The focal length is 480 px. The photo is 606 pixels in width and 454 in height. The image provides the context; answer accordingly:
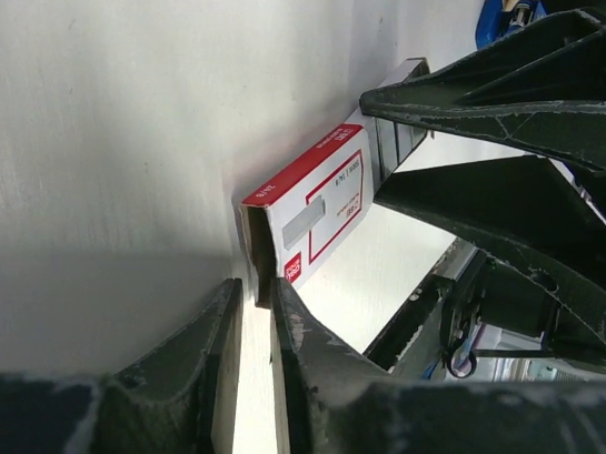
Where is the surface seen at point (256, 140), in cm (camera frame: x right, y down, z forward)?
(-1.5, -2.6, 14.6)

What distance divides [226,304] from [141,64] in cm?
5.8

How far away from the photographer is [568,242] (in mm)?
173

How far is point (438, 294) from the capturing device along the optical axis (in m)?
0.400

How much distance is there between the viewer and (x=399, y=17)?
219 mm

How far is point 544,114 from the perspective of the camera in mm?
145

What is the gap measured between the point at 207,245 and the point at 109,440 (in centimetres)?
10.4

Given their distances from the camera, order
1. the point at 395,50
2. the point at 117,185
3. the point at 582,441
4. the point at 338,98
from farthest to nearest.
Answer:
the point at 395,50, the point at 338,98, the point at 117,185, the point at 582,441

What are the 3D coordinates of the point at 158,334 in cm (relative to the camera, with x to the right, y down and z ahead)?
(-3.9, 2.9, 12.6)

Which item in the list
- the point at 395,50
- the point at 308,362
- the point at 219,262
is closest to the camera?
the point at 308,362

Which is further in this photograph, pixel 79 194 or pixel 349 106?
pixel 349 106

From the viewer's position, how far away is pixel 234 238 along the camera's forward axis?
0.147 metres

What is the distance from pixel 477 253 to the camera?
19.01 inches

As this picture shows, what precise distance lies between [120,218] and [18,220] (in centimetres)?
2.4

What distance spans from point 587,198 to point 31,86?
0.202 m

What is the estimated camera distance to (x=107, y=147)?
0.328 feet

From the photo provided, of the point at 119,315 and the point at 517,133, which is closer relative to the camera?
the point at 119,315

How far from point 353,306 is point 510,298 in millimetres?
279

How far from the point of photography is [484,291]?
47.9 cm

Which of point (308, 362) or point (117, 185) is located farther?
point (117, 185)

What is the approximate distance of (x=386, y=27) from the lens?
0.209 metres

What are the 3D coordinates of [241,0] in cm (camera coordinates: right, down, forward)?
(-1.7, -6.1, 12.7)

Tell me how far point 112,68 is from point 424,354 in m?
0.352
